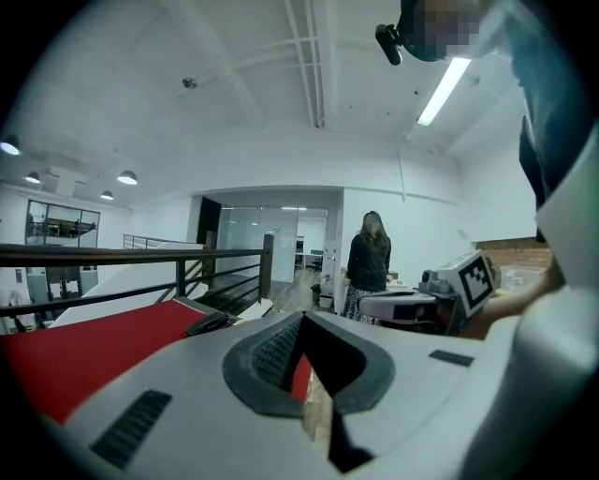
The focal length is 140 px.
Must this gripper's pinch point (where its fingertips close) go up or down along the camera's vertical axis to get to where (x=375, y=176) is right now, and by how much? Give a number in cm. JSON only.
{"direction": "up", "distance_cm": 117.0}

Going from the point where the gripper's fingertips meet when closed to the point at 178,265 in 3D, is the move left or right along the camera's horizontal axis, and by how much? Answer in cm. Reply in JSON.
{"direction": "left", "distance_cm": 88.8}

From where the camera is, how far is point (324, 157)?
234.2cm

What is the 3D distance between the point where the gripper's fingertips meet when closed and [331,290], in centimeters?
303.7

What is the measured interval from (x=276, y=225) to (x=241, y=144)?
2569 millimetres

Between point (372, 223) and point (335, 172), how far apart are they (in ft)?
4.37

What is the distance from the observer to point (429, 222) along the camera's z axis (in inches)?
78.66

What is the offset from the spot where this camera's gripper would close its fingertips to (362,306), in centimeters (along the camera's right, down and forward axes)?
(7.5, 3.7, 6.6)

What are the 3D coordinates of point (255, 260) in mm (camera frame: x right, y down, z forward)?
(-1513, 628, 4437)

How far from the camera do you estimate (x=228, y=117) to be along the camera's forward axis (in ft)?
7.59

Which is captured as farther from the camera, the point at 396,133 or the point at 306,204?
the point at 306,204

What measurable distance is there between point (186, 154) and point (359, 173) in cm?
449.6

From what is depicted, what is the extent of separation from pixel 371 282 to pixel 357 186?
1.63m

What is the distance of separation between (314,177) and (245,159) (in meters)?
1.54

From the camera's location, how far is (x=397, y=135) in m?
2.05

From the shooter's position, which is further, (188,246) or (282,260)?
(282,260)

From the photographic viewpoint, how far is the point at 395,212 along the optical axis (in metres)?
2.12

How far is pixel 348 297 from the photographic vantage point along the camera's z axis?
5.096ft

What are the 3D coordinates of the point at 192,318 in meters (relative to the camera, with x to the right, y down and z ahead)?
(-0.522, 0.367, 0.519)

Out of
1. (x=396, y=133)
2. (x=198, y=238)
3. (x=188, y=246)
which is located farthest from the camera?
(x=198, y=238)

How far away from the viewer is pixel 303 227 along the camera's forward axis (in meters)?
6.76

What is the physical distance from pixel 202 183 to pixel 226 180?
74.6 centimetres

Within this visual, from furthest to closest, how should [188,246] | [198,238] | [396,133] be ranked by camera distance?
[198,238]
[188,246]
[396,133]

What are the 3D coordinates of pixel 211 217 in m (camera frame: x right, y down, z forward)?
(-3.063, -0.799, 4.218)

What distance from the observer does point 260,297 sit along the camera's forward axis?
87.72 inches

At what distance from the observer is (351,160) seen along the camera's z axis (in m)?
2.26

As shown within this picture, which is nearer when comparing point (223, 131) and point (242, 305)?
point (242, 305)
